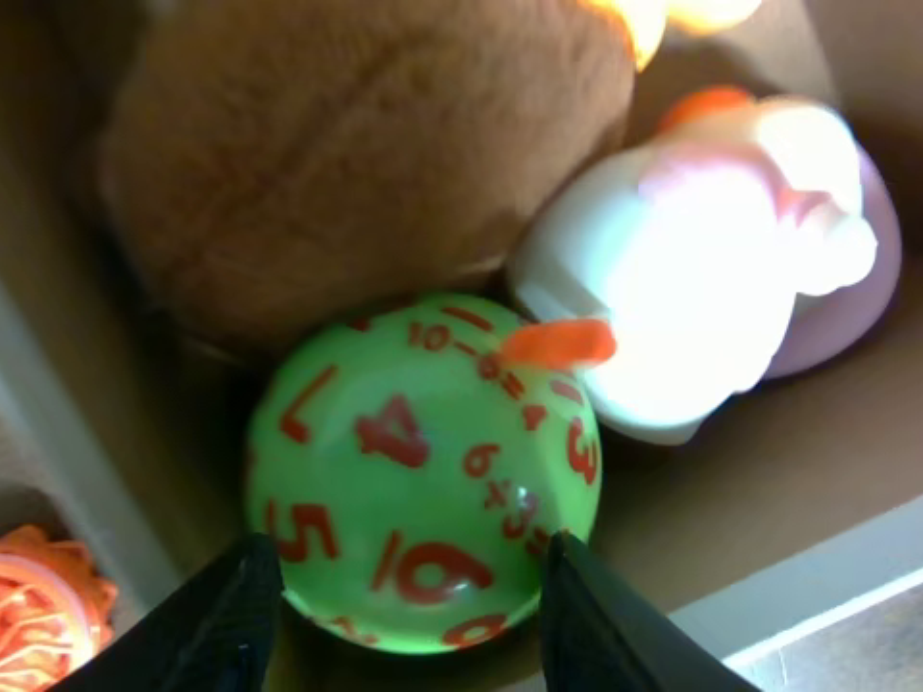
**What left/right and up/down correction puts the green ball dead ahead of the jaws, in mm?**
5 millimetres to the right and 16 millimetres up

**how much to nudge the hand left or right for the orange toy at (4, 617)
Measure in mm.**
107 millimetres to the left

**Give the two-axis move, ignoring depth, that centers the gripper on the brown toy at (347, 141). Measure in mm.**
7 millimetres to the left and 58 millimetres up

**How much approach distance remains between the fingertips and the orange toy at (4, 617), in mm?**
49 millimetres

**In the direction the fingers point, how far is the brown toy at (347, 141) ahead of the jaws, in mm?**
33 millimetres

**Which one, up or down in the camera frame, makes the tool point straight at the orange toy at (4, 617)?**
down

